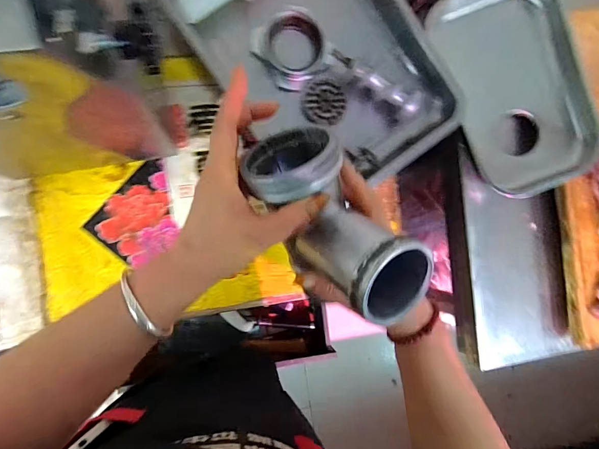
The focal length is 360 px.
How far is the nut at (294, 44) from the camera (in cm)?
52.9
